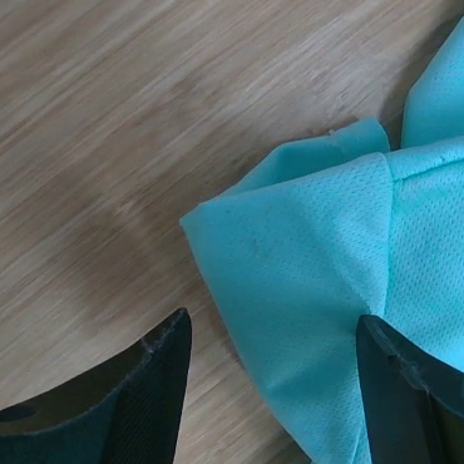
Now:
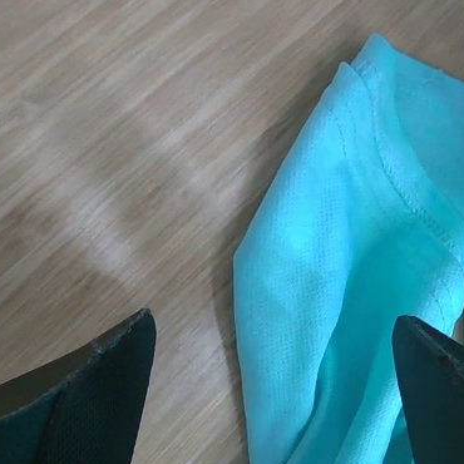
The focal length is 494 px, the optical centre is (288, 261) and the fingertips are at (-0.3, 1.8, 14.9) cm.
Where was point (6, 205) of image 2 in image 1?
[179, 72]
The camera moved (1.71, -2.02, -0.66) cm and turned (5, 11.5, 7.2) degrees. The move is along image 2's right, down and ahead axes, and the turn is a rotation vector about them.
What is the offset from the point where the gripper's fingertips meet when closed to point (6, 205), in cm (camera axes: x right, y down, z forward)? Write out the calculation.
Match in image 1: (179, 72)
Lens distortion: small
Corrected for the turn = (179, 72) rotated by (-5, -11.5, -7.2) degrees = (52, 130)
Shift in y = 130 − 205 = -75 px
Pixels from centre = 130 − 261 = -131 px
Depth = (focal length × move down − pixels from centre × move ahead) / shift = (494 × (-2.02) − (-131) × (-0.66)) / (-75) = (-997.88 − 86.46) / (-75) = -1084.34 / (-75) = 14.5 cm
Right of the camera = (x − centre x) × depth / focal length = (6 − 288) × 14.5 / 494 = -8.3 cm
Down from the camera = (y − centre y) × depth / focal length = (205 − 261) × 14.5 / 494 = -1.6 cm
From the fingertips = (right, down, depth) − fingertips = (-8.3, -1.6, 14.5) − (-0.3, 1.8, 14.9) = (-8.0, -3.4, -0.4) cm
Between the fingers? no
